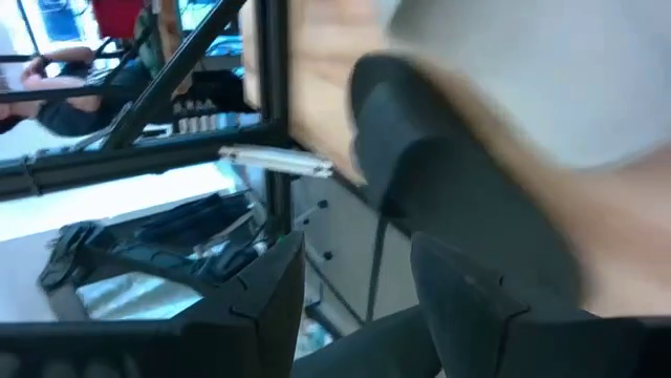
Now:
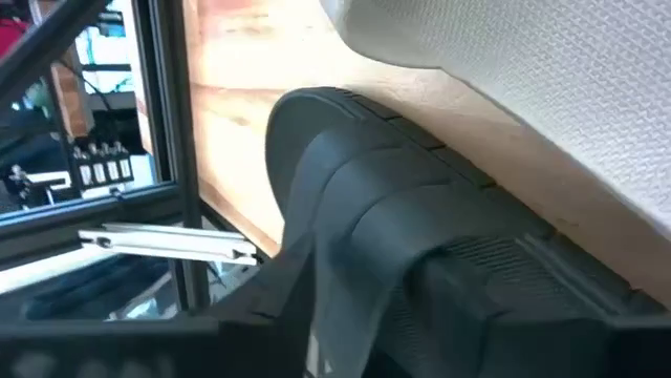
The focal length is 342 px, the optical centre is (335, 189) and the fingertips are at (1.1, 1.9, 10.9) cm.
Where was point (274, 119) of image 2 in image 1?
[354, 74]
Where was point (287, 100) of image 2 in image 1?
[359, 63]
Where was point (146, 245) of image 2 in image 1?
[262, 158]
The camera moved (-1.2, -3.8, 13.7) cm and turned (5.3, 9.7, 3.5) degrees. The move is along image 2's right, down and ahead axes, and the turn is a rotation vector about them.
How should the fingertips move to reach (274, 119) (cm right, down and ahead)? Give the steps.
Same point in image 1: (354, 74)
Lens distortion: small, but the point shifts too little to triangulate reliably
Estimated depth ≈ 18.3 cm
Right of the camera = (x - centre x) · depth / focal length = (274 - 335) · 18.3 / 342 = -3.3 cm
Down from the camera = (y - centre y) · depth / focal length = (119 - 189) · 18.3 / 342 = -3.7 cm
From the fingertips = (right, down, depth) - fingertips = (-3.3, -3.7, 18.3) - (1.1, 1.9, 10.9) = (-4.4, -5.6, 7.4) cm
Between the fingers? no
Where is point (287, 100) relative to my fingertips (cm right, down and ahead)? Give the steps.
Same point in image 1: (359, 63)
Lens distortion: small
With the camera's turn undone = (359, 63) rotated by (-5.3, -9.7, -3.5) degrees = (294, 98)
Shift in x = 294 - 287 = 7 px, too small to triangulate
Estimated depth ≈ 17.1 cm
Right of the camera = (x - centre x) · depth / focal length = (287 - 335) · 17.1 / 342 = -2.4 cm
Down from the camera = (y - centre y) · depth / focal length = (100 - 189) · 17.1 / 342 = -4.5 cm
From the fingertips = (right, down, depth) - fingertips = (-2.4, -4.5, 17.1) - (1.1, 1.9, 10.9) = (-3.5, -6.4, 6.2) cm
Between the fingers? no
